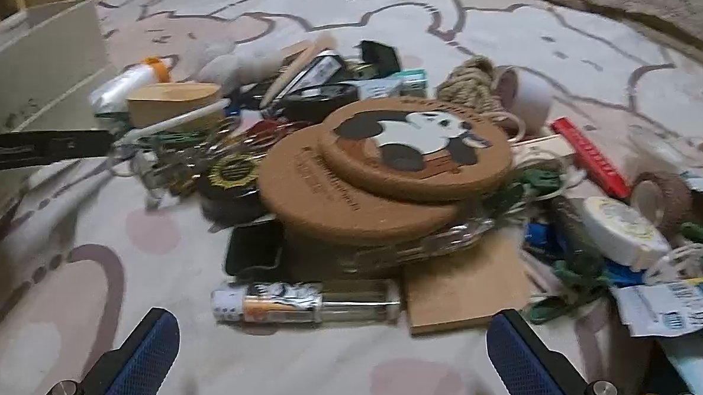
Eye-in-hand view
Should a person facing the camera turn left to look at the wooden block at (461, 290)? Return JSON. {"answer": "yes"}
Does the wooden block at (461, 290) appear somewhere other than right of the photo's centre? Return JSON. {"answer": "no"}
